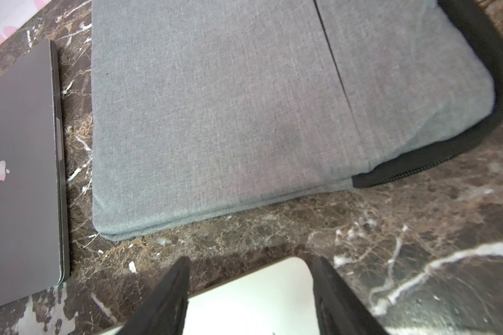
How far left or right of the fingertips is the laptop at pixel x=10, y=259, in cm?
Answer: Left 27.8 centimeters
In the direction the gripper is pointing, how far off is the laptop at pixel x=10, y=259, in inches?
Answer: ~3.9 inches
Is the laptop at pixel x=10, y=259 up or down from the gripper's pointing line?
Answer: Down
